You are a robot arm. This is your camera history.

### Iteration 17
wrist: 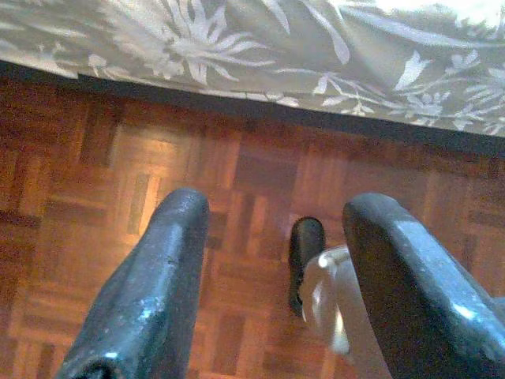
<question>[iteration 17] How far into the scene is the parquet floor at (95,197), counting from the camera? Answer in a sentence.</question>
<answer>The camera is 65.1 cm from the parquet floor at (95,197).</answer>

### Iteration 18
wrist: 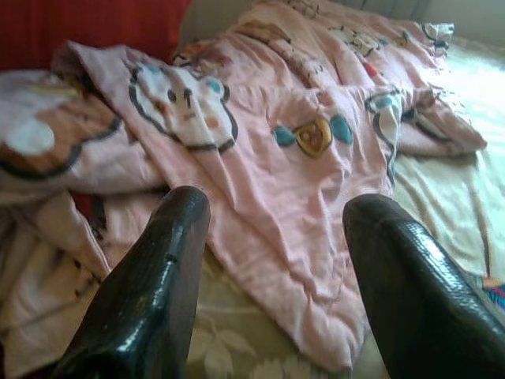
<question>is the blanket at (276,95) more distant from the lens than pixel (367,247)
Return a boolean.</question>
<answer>True</answer>
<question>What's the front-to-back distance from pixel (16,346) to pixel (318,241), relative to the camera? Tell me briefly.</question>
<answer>Around 9.1 cm, I think.</answer>
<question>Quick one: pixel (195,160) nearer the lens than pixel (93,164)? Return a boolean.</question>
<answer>False</answer>
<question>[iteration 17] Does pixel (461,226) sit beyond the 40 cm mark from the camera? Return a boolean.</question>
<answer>True</answer>

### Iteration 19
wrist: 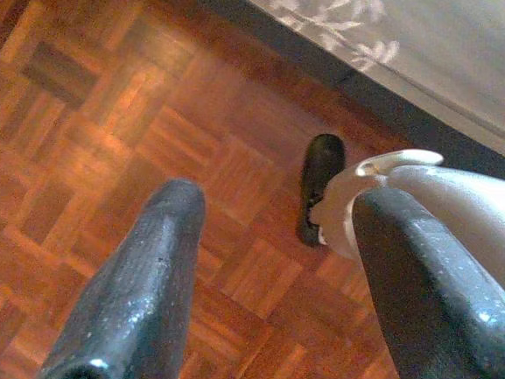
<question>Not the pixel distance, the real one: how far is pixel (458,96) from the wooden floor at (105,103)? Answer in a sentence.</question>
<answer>I'd say 58.2 cm.</answer>
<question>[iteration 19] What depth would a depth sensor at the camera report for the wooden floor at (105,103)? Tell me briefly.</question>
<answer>Roughly 66.1 cm.</answer>
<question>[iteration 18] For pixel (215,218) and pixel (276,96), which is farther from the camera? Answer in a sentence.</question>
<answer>I think pixel (276,96).</answer>

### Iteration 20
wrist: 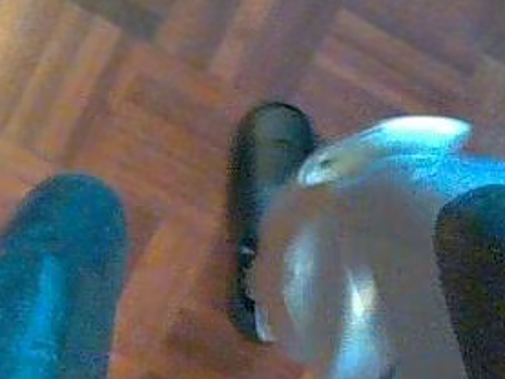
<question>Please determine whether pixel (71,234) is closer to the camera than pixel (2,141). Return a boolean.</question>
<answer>True</answer>

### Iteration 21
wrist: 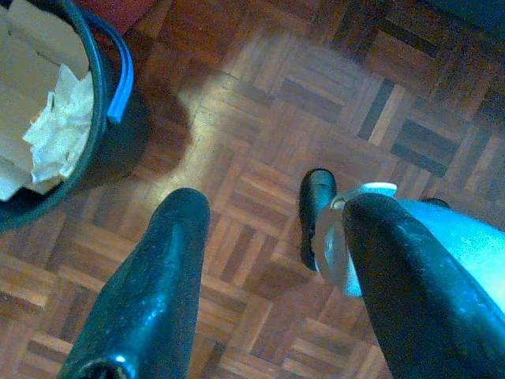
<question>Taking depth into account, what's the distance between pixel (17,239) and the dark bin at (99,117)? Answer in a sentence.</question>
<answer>I'd say 49.6 cm.</answer>
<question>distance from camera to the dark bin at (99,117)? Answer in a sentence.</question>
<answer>It's 34.2 cm away.</answer>

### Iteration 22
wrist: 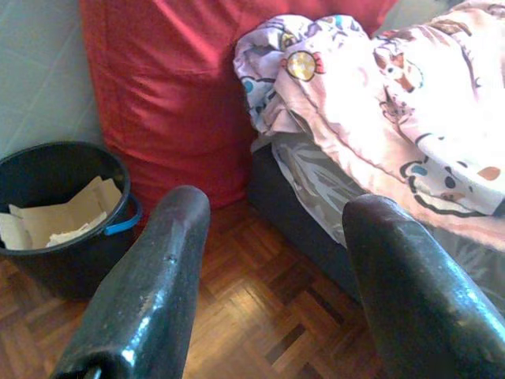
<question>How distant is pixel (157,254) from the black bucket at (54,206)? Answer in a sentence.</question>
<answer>I get 87.0 cm.</answer>
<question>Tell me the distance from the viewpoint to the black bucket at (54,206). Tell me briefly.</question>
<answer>Estimated at 79.2 cm.</answer>
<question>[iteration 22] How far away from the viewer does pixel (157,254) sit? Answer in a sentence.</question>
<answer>It's roughly 6.5 cm from the lens.</answer>
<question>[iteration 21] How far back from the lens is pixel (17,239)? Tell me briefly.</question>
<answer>66.5 cm.</answer>
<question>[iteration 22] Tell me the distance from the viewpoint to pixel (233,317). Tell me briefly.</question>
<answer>Roughly 79.6 cm from the viewpoint.</answer>
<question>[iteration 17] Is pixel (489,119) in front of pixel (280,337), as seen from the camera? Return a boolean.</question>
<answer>True</answer>
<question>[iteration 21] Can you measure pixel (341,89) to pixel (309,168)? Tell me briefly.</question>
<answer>Around 16.7 cm.</answer>
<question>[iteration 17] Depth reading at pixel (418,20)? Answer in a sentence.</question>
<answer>I'd estimate 30.2 cm.</answer>
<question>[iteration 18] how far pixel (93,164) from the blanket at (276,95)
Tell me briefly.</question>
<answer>Roughly 35.5 cm in a straight line.</answer>
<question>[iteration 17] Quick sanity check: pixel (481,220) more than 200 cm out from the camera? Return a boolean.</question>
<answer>False</answer>
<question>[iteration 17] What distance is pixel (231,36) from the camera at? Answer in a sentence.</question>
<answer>That's 35.3 cm.</answer>
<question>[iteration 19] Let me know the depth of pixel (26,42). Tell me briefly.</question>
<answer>66.0 cm or so.</answer>
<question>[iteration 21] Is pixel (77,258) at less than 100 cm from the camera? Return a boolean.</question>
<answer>True</answer>
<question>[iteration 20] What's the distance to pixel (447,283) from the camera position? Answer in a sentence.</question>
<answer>It's about 10.9 cm away.</answer>
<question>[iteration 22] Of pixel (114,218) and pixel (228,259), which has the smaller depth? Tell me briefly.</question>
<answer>Pixel (114,218), I think.</answer>
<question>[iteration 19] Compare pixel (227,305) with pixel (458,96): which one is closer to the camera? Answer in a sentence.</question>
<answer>Pretty sure it's pixel (458,96).</answer>
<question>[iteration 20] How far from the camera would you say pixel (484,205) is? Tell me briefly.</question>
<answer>Roughly 9.7 cm.</answer>
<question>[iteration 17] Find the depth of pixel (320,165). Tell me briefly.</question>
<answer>Depth: 66.9 cm.</answer>
